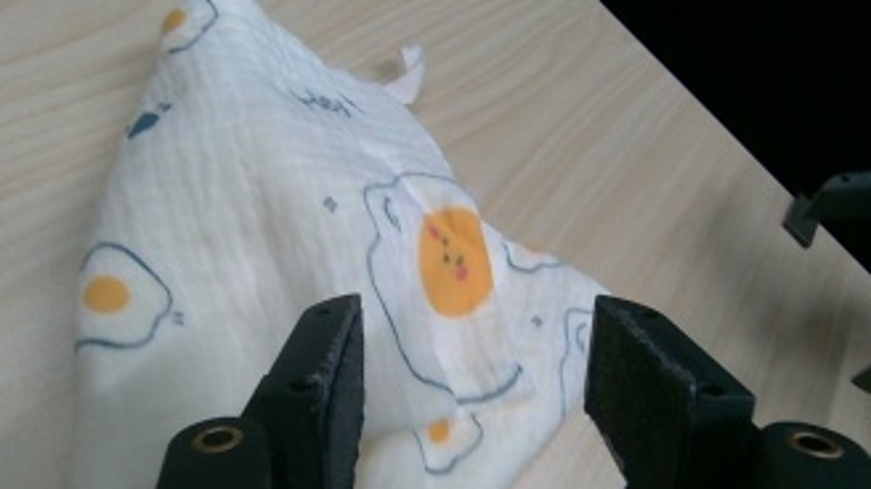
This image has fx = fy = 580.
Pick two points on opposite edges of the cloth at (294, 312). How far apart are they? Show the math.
Physical size ≈ 14.8 cm
Endpoints: (91, 240), (569, 411)
Size in the image = √((569 - 91)² + (411 - 240)²) = 508 px
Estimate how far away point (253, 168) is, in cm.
15.2
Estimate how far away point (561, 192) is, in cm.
27.2
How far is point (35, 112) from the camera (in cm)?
17.3
